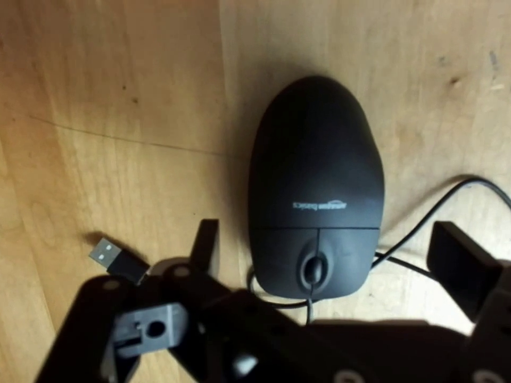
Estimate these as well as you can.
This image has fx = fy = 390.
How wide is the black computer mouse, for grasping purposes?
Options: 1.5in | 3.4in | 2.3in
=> 2.3in
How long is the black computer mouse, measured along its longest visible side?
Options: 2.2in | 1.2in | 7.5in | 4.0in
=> 4.0in
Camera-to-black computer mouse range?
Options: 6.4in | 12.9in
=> 6.4in
